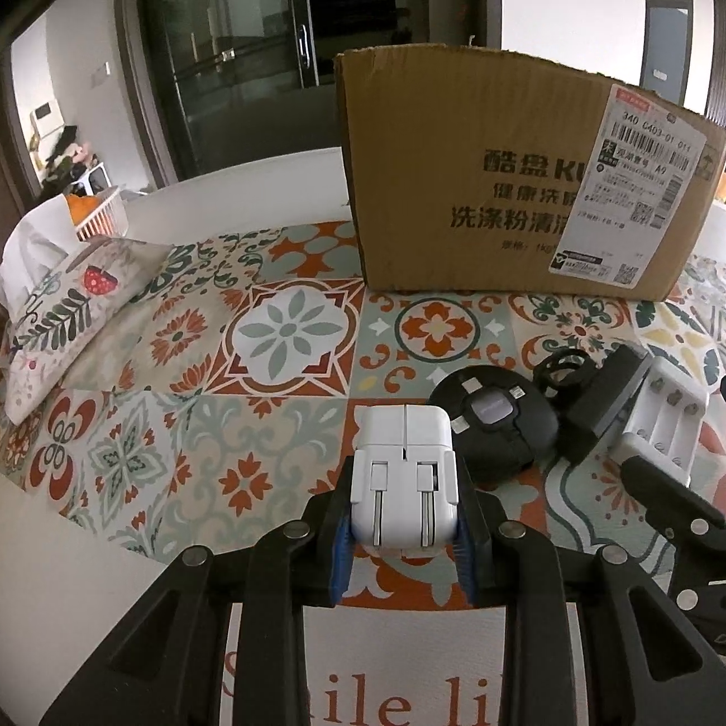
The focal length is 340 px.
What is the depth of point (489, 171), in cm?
14.9
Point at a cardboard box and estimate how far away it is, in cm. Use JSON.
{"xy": [467, 152], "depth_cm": 14.2}
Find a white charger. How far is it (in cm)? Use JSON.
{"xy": [405, 497], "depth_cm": 8.8}
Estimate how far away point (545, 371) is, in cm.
16.3
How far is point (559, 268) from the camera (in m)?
0.198
